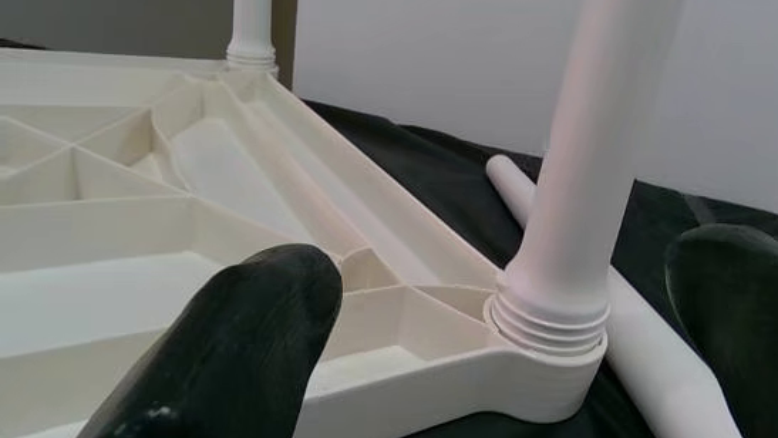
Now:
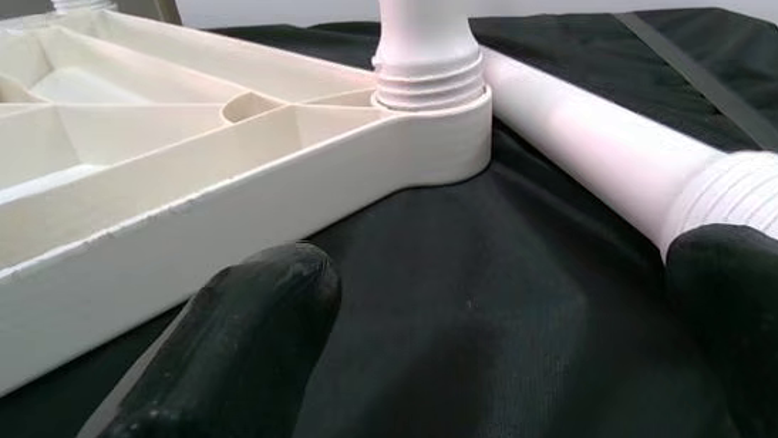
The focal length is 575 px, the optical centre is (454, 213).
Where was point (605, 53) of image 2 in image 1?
[668, 241]
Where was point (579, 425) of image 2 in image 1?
out of view
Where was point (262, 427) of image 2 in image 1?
on the gripper
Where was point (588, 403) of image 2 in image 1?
out of view
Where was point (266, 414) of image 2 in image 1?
on the gripper
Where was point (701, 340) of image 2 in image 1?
on the gripper
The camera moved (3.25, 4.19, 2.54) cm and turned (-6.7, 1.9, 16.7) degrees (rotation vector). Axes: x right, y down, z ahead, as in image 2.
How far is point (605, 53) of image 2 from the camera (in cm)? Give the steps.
Match in image 1: (668, 241)
Lens distortion: small
With the camera's turn undone = (668, 241) rotated by (6.7, -1.9, -16.7) degrees = (638, 115)
Parallax in y = 115 − 53 = 62 px
Pixels from centre = 115 − 213 = -98 px
Depth = (focal length × move down − pixels from centre × move ahead) ÷ parallax = (575 × 4.19 − (-98) × 2.54) ÷ 62 = (2409.25 − (-248.92)) ÷ 62 = 2658.17 ÷ 62 = 42.9 cm
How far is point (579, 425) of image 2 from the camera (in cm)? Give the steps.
Match in image 1: out of view, so can't triangulate
Estimated depth ≈ 13.8 cm
